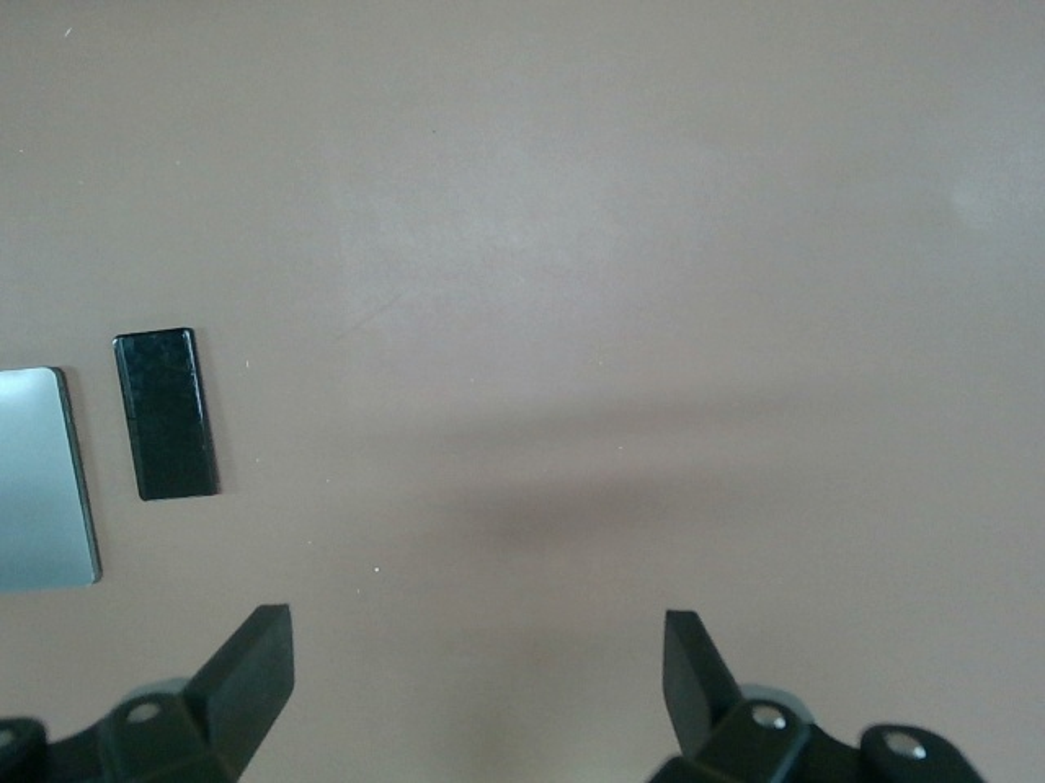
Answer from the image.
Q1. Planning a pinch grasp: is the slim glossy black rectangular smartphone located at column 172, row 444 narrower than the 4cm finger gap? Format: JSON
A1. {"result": false}

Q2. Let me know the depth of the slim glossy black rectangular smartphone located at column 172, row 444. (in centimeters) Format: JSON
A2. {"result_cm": 58.6}

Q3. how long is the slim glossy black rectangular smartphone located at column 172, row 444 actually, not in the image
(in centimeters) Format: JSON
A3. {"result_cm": 15.5}

